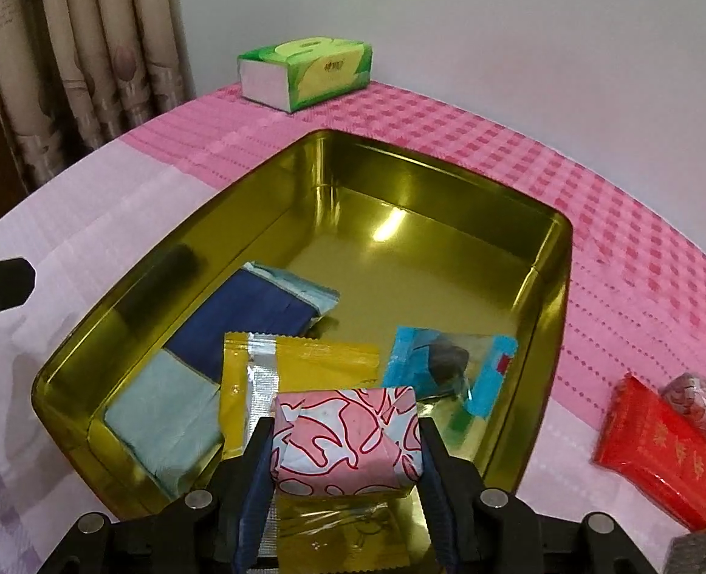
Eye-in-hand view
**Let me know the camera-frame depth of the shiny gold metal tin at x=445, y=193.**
22 centimetres

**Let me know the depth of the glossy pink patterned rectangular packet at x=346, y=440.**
10 centimetres

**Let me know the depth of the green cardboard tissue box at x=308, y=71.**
34 centimetres

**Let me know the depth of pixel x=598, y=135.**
31 centimetres

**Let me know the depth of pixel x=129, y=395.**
14 centimetres

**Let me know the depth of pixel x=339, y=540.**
11 centimetres

